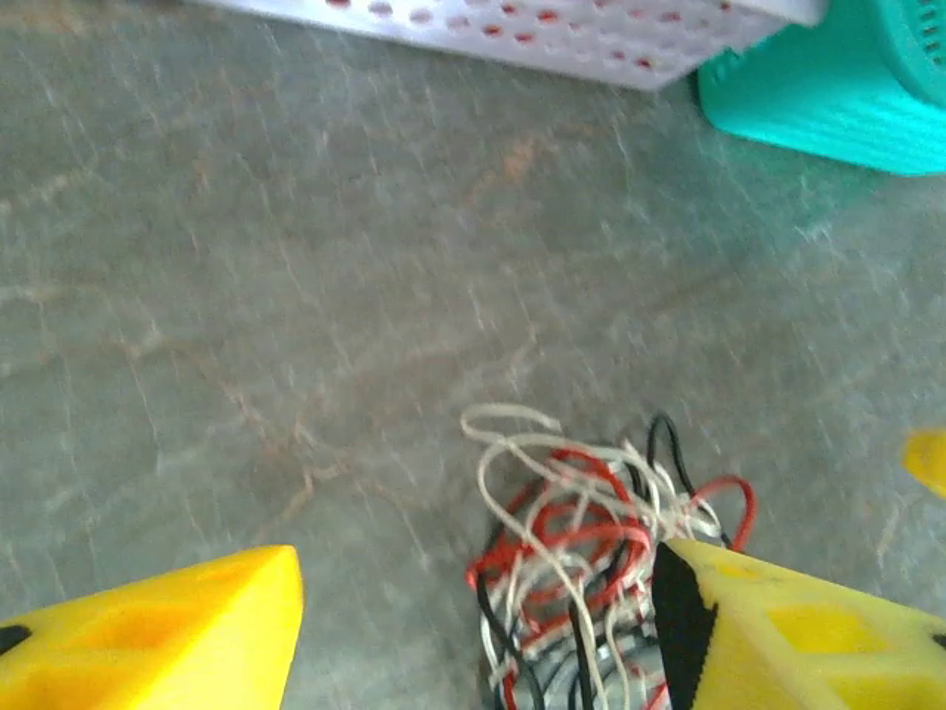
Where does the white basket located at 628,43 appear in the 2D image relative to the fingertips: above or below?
Above
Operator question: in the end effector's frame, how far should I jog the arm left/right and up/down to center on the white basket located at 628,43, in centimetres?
6.1 right and 8.4 up
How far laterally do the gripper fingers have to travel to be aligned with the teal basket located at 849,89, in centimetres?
14.3 right
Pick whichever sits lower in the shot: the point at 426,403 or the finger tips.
The finger tips
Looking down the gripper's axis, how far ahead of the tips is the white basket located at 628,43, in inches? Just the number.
7.7
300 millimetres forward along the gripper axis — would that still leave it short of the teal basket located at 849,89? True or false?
False
